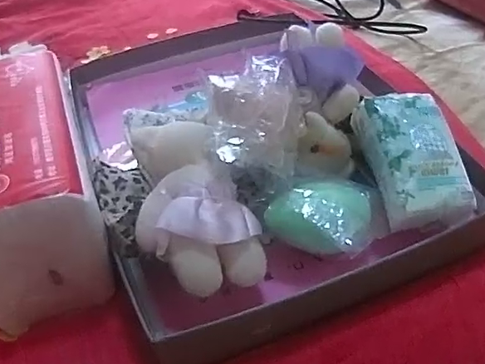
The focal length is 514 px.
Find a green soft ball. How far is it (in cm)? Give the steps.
Location: (324, 215)
Endpoints: (263, 221), (384, 216)
Span in pixels = sqrt((384 - 263)**2 + (221 - 216)**2) = 121 px
True span ~ 6.9 cm
Depth = focal length * true span / span in pixels = 514 * 6.9 / 121 = 29.3 cm
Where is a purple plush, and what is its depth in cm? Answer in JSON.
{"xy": [324, 53], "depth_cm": 30.5}
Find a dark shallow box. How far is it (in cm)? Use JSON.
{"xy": [332, 295], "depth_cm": 26.0}
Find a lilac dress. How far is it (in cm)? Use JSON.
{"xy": [203, 223], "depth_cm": 25.0}
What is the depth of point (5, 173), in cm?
23.8
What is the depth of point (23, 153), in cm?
25.0
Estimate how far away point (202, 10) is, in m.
0.569
